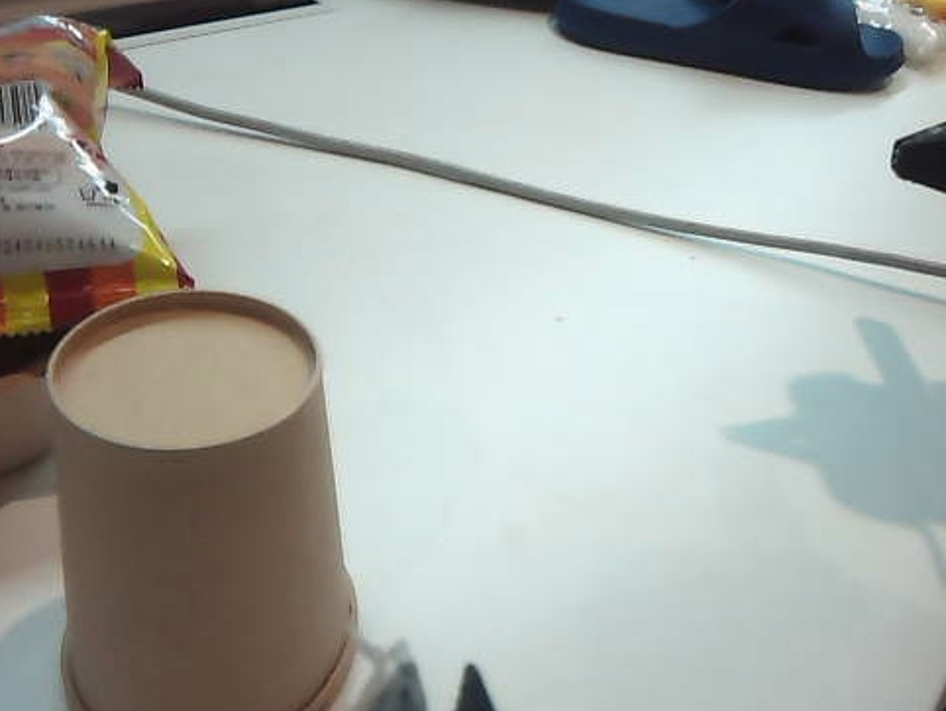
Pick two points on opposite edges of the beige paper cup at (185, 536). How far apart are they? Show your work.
Real size ≈ 5.9 cm
Edges: (64, 543), (338, 529)
Apparent size = √((338 - 64)² + (543 - 529)²) = 274 px
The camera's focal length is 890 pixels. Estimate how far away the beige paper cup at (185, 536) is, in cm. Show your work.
Depth = focal length · real size / apparent size = 890 · 5.9 / 274 = 19.2 cm
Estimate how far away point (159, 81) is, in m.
0.528
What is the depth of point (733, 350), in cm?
38.9
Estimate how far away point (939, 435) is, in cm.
36.0
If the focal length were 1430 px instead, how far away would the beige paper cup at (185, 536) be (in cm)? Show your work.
Depth = focal length · real size / apparent size = 1430 · 5.9 / 274 = 30.8 cm
